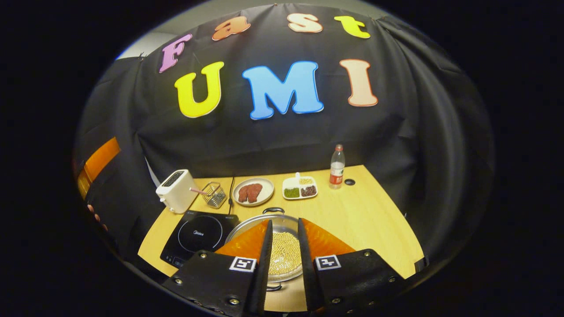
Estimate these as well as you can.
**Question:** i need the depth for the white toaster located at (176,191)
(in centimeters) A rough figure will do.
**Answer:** roughly 52 centimetres

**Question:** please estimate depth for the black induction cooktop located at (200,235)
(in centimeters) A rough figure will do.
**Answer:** roughly 38 centimetres

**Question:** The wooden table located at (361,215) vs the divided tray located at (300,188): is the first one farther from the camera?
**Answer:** no

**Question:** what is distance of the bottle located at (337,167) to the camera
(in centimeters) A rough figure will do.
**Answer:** roughly 57 centimetres

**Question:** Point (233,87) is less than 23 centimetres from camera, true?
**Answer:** no

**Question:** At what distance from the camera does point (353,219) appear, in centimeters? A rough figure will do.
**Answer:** roughly 44 centimetres

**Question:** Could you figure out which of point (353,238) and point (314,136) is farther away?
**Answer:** point (314,136)

